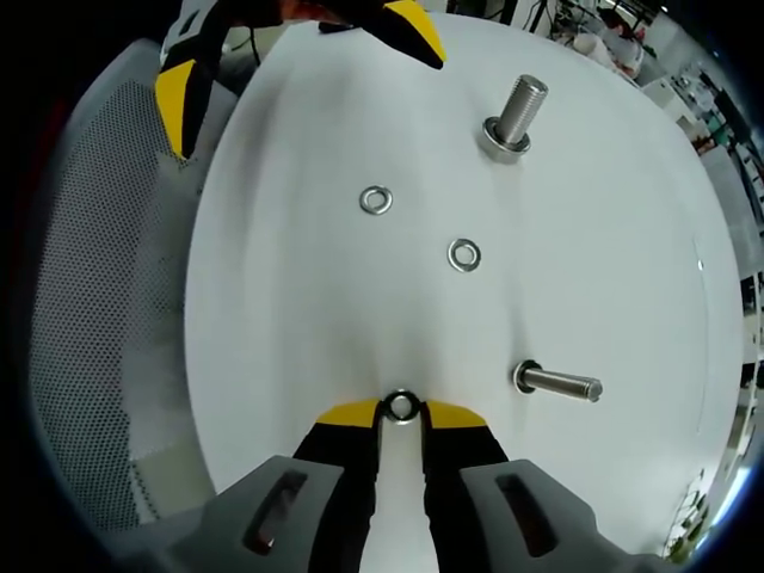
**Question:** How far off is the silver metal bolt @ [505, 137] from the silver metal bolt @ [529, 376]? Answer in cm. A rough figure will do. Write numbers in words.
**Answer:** Fifteen centimetres

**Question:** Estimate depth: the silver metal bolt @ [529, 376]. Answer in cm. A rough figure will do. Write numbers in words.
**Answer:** Eleven centimetres

